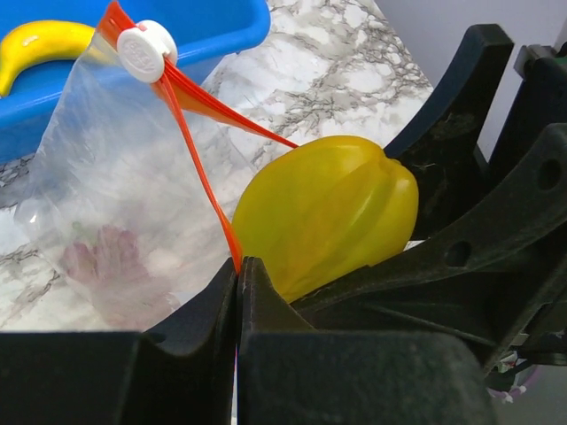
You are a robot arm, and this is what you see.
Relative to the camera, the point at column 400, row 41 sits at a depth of 679 millimeters.
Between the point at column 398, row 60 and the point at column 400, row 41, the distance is 46 millimeters.
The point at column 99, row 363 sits 31 millimeters from the camera.
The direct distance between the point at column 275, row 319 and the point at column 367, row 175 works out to 71 millimeters.
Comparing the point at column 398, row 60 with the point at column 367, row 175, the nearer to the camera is the point at column 367, row 175.
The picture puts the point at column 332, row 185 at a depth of 142 millimeters.
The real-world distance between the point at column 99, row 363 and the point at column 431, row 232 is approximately 184 millimeters.
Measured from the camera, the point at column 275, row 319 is 85 millimeters away.
